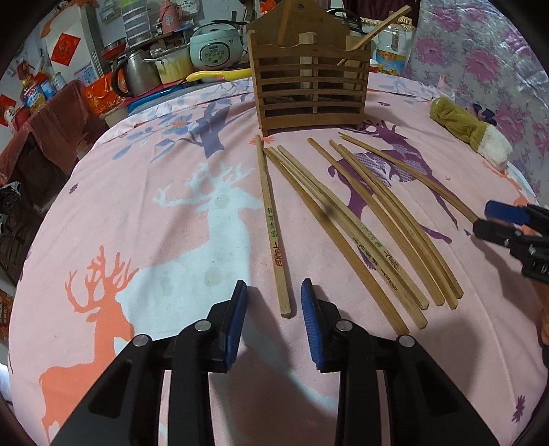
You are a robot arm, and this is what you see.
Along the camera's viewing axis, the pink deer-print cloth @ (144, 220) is 169 millimetres out.
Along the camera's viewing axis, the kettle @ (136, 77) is 555 millimetres out.
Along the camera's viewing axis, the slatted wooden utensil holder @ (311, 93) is 211 millimetres out.
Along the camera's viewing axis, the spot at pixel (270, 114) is 230 millimetres out.
